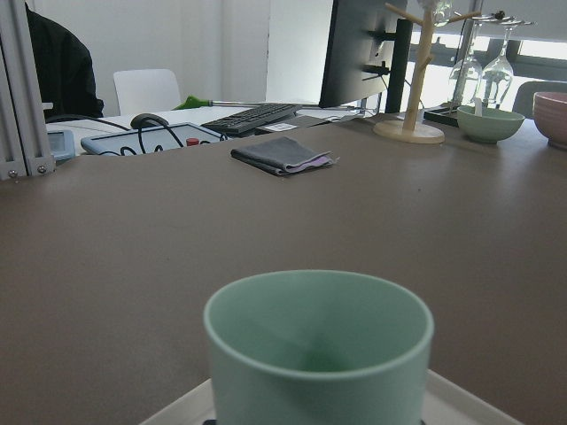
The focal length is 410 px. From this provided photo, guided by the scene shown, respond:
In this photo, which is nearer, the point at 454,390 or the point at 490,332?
the point at 454,390

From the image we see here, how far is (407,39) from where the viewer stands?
1042 mm

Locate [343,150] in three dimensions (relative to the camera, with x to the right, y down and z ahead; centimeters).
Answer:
(10.7, -11.5, 74.1)

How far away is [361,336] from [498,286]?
27.2 cm

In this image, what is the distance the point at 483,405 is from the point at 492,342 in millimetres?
79

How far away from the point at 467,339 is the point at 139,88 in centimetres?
201.2

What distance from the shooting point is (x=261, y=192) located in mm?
540

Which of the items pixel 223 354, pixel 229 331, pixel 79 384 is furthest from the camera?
pixel 79 384

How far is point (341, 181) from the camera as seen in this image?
0.60 meters

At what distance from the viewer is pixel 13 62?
1.552 ft

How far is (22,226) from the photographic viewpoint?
0.41 meters

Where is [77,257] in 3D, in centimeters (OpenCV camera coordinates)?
(-18.6, 3.8, 37.2)

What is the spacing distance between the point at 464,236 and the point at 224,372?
40.7 cm

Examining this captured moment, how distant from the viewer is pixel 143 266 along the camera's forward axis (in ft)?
1.20

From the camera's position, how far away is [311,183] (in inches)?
22.79

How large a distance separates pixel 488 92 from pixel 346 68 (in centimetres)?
39.9

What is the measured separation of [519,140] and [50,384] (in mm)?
970

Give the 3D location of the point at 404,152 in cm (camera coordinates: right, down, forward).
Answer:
(22.1, -11.4, 75.6)

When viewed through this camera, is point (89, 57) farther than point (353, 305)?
Yes

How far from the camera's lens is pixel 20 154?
51.2 centimetres

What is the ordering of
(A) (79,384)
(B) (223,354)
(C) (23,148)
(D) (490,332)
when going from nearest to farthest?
(B) (223,354), (A) (79,384), (D) (490,332), (C) (23,148)

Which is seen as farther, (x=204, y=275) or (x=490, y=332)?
(x=204, y=275)

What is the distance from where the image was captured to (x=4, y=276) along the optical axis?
0.34 meters
